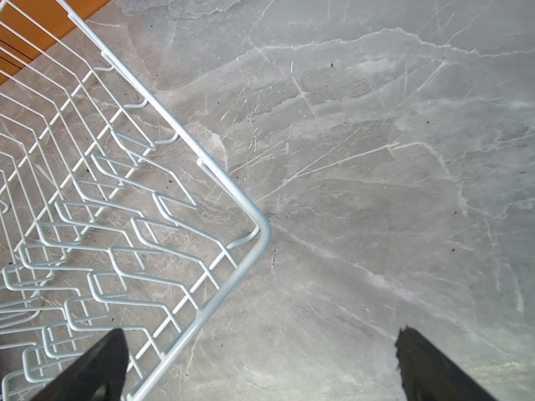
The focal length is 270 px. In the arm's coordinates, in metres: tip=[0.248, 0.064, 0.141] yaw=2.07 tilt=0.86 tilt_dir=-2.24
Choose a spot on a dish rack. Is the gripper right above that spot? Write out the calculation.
Dish rack: at (118, 233)
Where the gripper would land: (330, 307)
Offset right in the picture ~ -0.237 m
Offset up in the picture ~ 0.069 m
Picture right, in the arm's axes = (cos(yaw), sin(yaw)) = (cos(2.07), sin(2.07)) = (-0.479, 0.878)
Picture up, in the arm's axes = (-sin(yaw), cos(yaw)) = (-0.878, -0.479)
Move = offset right * picture right + offset up * picture up = -0.237 * (-0.479, 0.878) + 0.069 * (-0.878, -0.479) = (0.053, -0.241) m
Goal = tip + move = (0.248, 0.064) + (0.053, -0.241) = (0.301, -0.177) m
Length of the move = sqrt(0.053**2 + (-0.241)**2) = 0.247 m
Lined up (within 0.02 m)? 0.247 >= 0.02, so no
